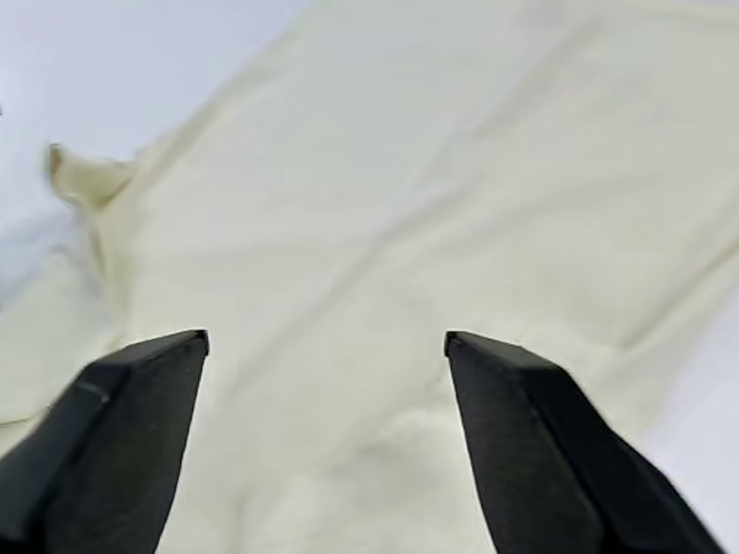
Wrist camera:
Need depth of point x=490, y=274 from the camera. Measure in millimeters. Somewhere near 198mm.
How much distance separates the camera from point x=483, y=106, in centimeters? Somewhere near 26.1cm.
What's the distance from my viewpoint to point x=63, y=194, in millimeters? 267mm from the camera.
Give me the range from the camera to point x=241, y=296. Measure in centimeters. 21.0cm from the camera.
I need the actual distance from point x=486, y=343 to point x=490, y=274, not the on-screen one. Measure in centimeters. It comes to 11.0cm.
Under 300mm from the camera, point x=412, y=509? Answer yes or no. Yes
